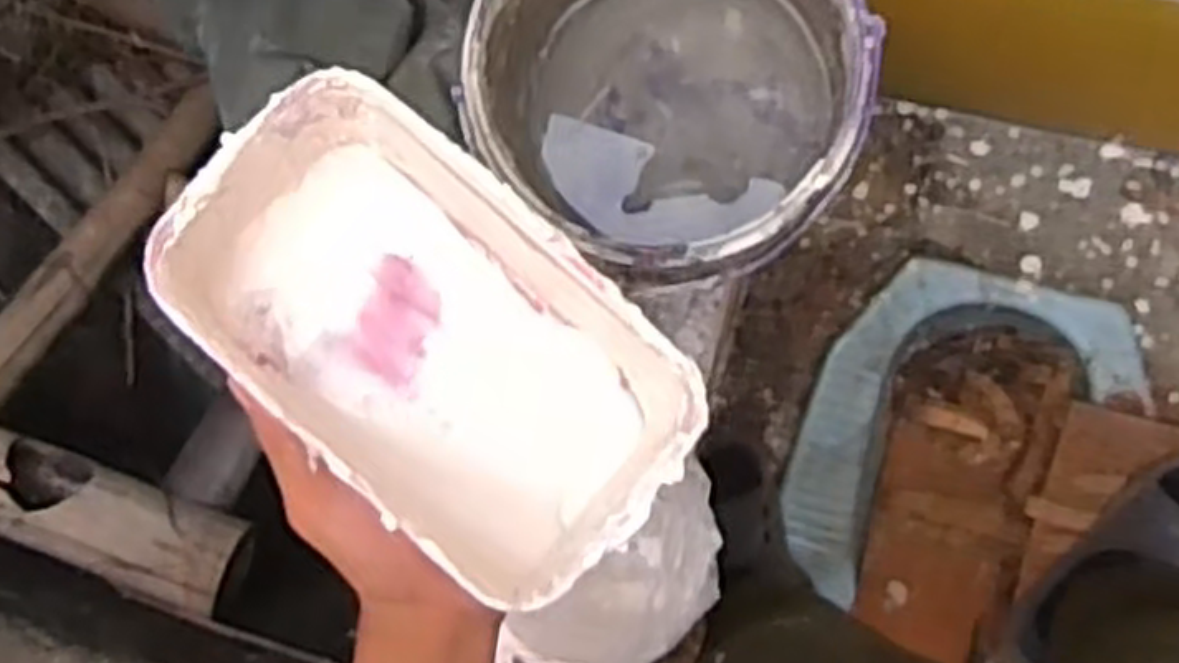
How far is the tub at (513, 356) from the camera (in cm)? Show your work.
Endpoints: (218, 150), (645, 527)
Physical span ≈ 21.4 cm
Span in the image = sqrt((645 - 218)^2 + (527 - 150)^2) = 570 px
Focal length ≈ 1230 px
Distance = focal length * physical span / span in the image = 1230 * 21.4 / 570 = 46.2 cm
